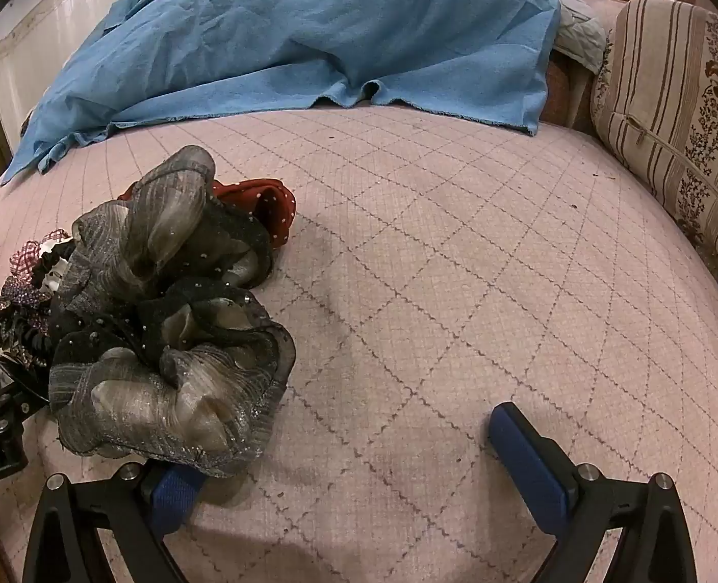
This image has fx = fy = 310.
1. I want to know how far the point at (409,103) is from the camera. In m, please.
Its depth is about 0.327m.
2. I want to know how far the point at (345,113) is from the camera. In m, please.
Its depth is about 0.302m.
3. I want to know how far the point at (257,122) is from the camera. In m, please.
Its depth is about 0.285m.
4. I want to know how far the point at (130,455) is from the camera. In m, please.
Its depth is about 0.083m.
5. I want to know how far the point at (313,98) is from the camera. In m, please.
Its depth is about 0.322m.
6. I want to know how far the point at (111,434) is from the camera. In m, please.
Its depth is about 0.058m.
